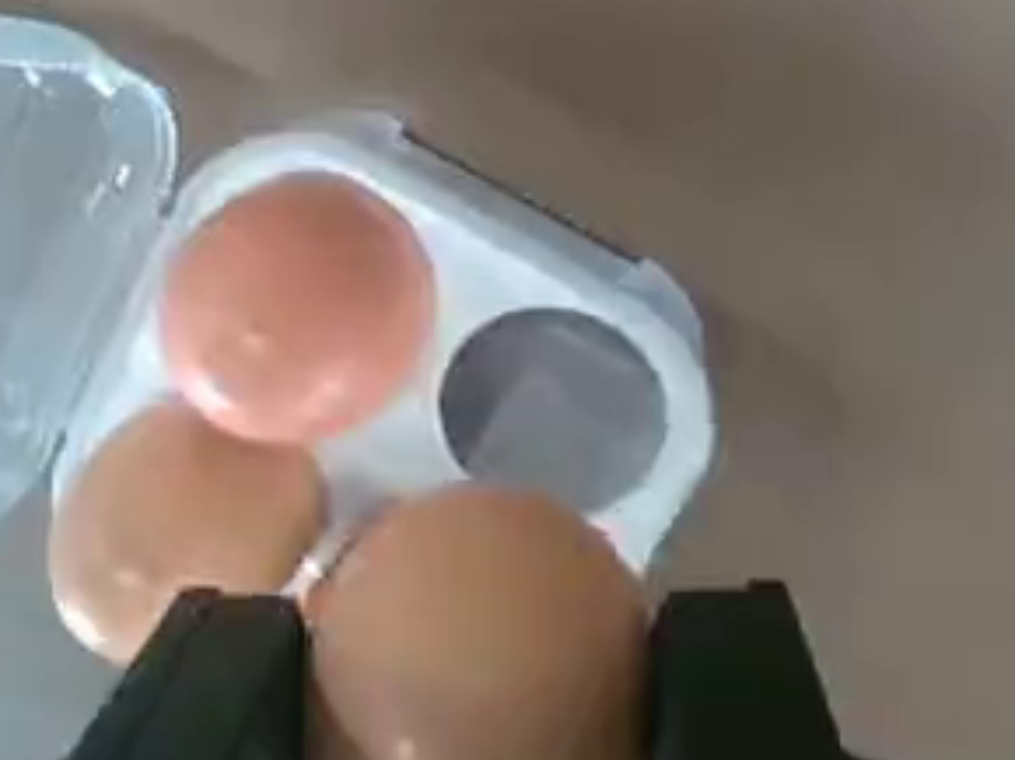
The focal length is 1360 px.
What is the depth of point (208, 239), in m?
0.217
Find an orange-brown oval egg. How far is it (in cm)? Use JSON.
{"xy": [299, 295], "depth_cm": 21.3}
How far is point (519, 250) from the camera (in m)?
0.232
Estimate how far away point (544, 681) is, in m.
0.127
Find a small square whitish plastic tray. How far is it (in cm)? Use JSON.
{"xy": [554, 383], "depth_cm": 26.8}
